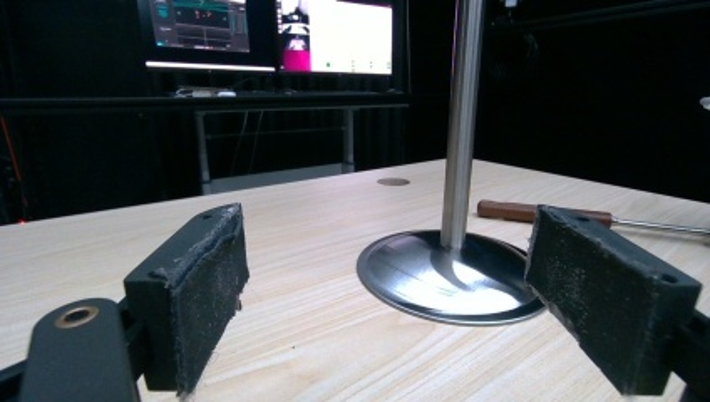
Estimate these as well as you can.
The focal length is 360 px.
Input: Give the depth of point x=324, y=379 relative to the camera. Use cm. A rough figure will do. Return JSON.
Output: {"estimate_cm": 18}
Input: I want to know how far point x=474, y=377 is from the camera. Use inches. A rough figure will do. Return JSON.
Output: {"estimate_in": 7}
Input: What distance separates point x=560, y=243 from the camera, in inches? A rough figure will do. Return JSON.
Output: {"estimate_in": 3}
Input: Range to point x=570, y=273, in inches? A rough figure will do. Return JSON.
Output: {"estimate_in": 3}
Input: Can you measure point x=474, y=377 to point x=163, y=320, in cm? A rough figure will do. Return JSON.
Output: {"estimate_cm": 16}
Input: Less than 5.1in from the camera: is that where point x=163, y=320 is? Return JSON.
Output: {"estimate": true}
